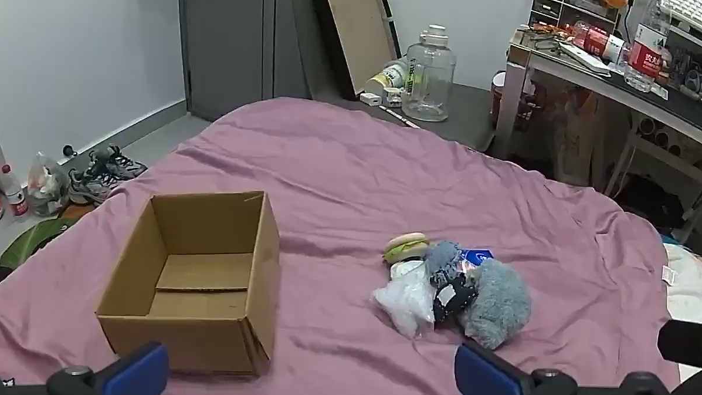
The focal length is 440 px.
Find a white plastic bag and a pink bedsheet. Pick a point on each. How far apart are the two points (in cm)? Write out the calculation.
White plastic bag: at (407, 298), depth ≈ 45.2 cm
Pink bedsheet: at (348, 391), depth ≈ 40.1 cm
Difference in the image plane ≈ 10.6 cm
Depth difference = 45.2 - 40.1 = 5.1 cm
Straight-line distance = √(difference in the image plane² + depth difference²) = √(10.6² + 5.1²) = 11.8 cm
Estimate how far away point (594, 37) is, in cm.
71.4
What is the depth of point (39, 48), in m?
1.142
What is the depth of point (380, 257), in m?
0.547
